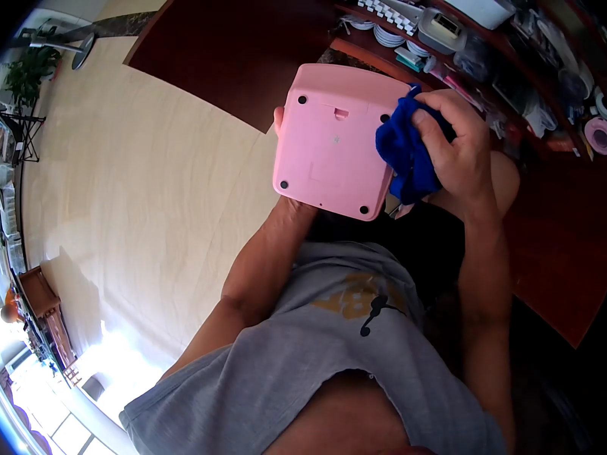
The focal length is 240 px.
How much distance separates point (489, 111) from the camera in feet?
1.790

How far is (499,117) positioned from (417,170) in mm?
739

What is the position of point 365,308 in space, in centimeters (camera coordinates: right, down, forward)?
(8.4, 11.0, 29.7)

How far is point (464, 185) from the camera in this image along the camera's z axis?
0.189 metres

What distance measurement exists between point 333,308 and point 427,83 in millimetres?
806

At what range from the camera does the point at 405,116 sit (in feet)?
0.639

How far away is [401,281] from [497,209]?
224mm

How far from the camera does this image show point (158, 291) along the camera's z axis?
1.072 m

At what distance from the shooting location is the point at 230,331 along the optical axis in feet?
0.910

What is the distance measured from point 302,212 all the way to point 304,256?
4.37 inches

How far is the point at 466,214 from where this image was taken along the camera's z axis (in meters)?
0.214

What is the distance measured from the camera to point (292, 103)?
0.243 m

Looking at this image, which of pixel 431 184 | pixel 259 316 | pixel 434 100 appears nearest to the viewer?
pixel 434 100

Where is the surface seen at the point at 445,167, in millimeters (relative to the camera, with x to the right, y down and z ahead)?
(135, -59, 190)

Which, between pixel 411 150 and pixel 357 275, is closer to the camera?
pixel 411 150

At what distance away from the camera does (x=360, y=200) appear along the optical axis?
268 mm

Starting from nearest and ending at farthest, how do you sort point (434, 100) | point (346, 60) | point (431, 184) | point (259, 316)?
point (434, 100) → point (431, 184) → point (259, 316) → point (346, 60)

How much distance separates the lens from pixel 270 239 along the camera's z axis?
13.15 inches

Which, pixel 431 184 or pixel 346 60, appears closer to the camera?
pixel 431 184

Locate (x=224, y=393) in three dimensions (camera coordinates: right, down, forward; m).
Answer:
(-0.071, 0.144, 0.159)

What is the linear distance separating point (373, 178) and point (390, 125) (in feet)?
0.215

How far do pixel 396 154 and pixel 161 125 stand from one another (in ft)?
3.573
